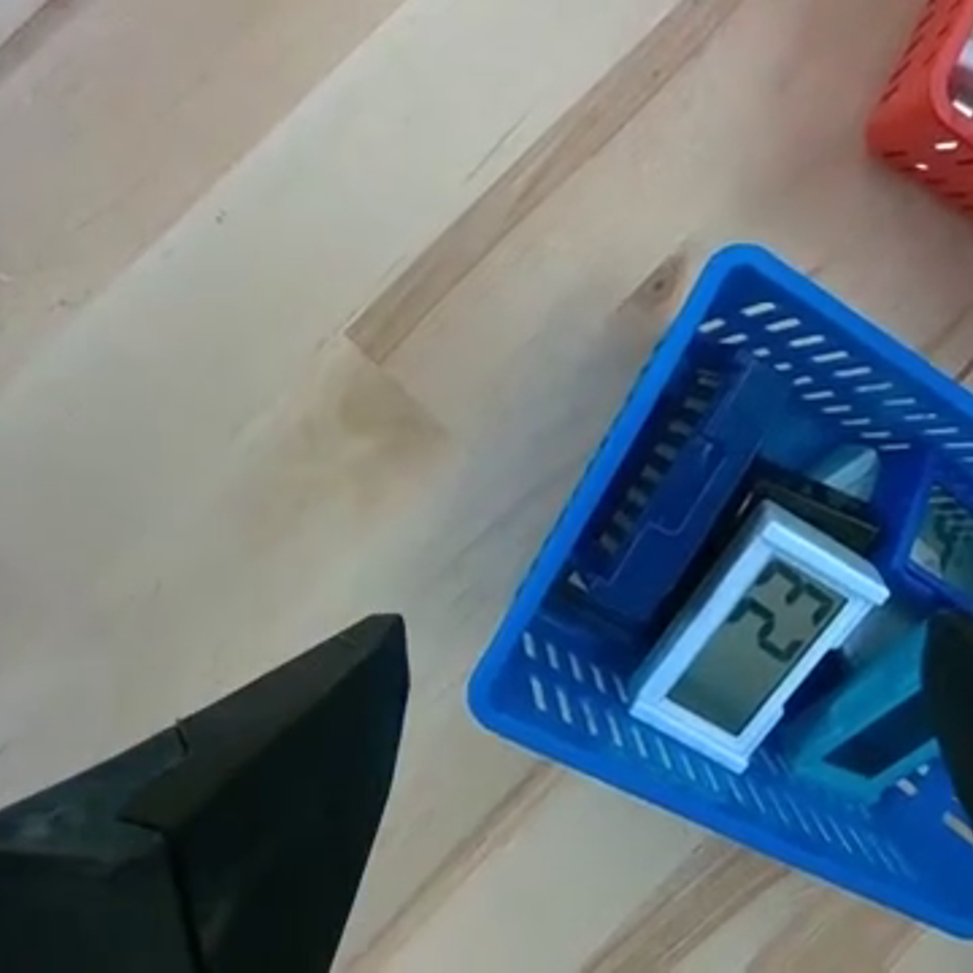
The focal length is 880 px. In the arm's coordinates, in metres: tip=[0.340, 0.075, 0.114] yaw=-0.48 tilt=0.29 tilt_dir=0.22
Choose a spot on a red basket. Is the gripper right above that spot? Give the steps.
Red basket: at (922, 136)
Going straight down, the gripper lands at: (562, 534)
Offset right in the picture ≈ 0.092 m
Offset up in the picture ≈ 0.087 m
Picture right, in the arm's axes = (cos(yaw), sin(yaw)) = (cos(-0.48), sin(-0.48)) = (0.887, -0.462)
Picture up, in the arm's axes = (-sin(yaw), cos(yaw)) = (0.462, 0.887)
Move = offset right * picture right + offset up * picture up = 0.092 * (0.887, -0.462) + 0.087 * (0.462, 0.887) = (0.122, 0.035) m
New position = tip + move = (0.340, 0.075) + (0.122, 0.035) = (0.462, 0.110) m
Length of the move = sqrt(0.122^2 + 0.035^2) = 0.127 m
Lined up (within 0.02 m)? 0.127 >= 0.02, so no
